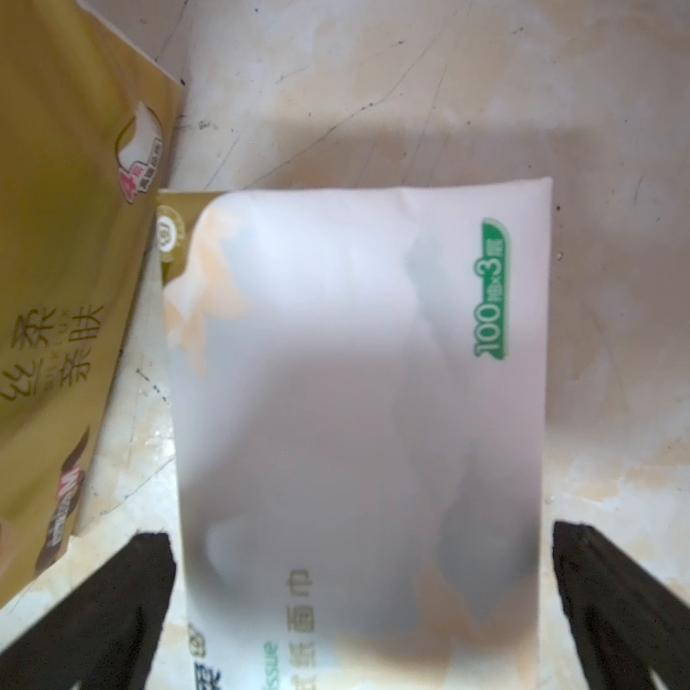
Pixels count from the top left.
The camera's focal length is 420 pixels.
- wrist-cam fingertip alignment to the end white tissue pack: 0.001m left / 0.051m up
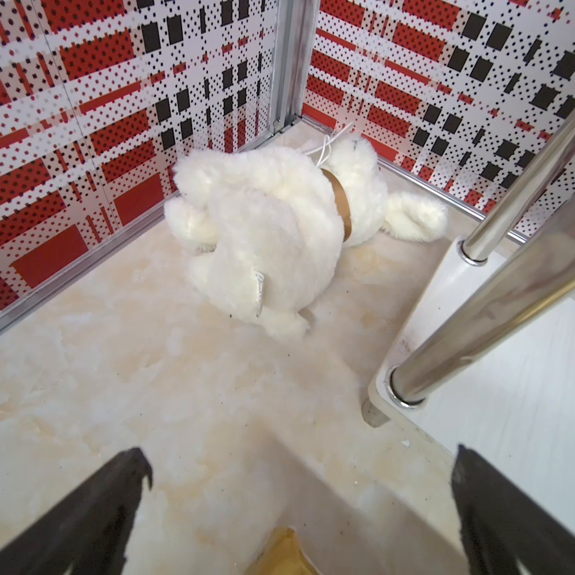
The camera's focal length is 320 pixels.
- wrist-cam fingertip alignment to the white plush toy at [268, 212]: 0.018m left / 0.025m up
